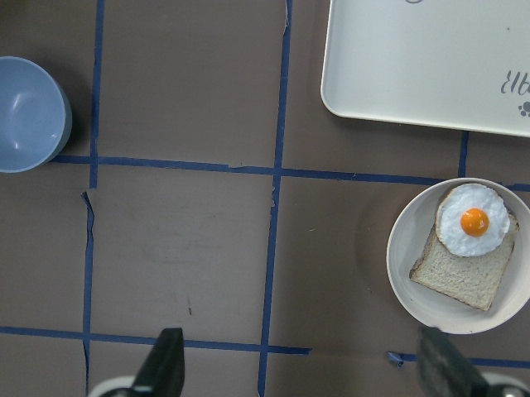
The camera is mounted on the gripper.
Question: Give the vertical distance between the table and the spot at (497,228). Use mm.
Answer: It's 27mm up.

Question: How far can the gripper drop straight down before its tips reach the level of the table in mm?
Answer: I'd estimate 348mm.

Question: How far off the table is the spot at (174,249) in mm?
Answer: Its height is 0mm.

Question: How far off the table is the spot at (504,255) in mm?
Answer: It's 18mm up.

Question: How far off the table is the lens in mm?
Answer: The camera is at 504mm.

